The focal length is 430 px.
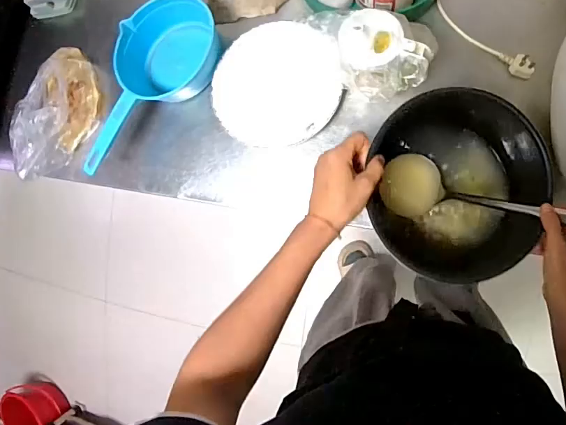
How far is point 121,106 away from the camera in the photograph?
24.40 inches

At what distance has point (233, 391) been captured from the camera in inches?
15.07

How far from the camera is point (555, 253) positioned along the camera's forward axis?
0.394 m

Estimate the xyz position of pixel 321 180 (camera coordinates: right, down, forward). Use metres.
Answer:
(0.041, -0.034, 0.457)

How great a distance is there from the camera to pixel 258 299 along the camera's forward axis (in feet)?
1.317

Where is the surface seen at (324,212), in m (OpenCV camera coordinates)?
(0.043, 0.000, 0.440)

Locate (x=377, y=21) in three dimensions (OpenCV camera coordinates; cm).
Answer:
(10.8, -24.3, 49.6)

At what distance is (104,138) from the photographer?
24.41 inches

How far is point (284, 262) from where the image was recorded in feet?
1.349

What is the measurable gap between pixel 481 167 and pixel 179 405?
1.658 feet

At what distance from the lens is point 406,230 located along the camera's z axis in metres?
0.580

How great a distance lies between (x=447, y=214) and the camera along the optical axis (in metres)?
0.585

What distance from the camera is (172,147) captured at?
69.9 cm
